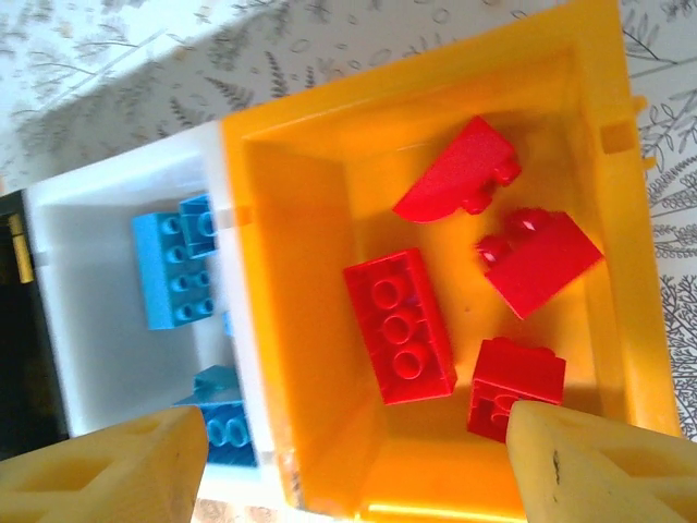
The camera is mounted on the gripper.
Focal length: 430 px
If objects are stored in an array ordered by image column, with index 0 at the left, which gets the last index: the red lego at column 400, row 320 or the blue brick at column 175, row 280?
the red lego

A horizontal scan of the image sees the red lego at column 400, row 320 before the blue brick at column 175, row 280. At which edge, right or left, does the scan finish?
left

